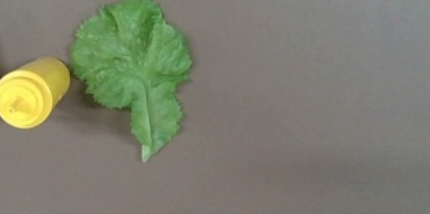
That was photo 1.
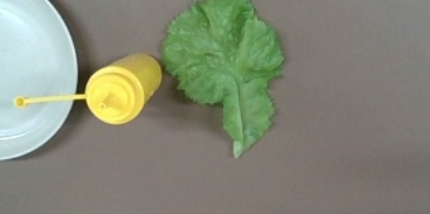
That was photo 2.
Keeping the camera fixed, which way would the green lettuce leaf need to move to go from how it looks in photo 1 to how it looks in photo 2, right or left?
right
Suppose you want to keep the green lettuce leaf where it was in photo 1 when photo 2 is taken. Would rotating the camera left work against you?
yes
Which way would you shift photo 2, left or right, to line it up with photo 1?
left
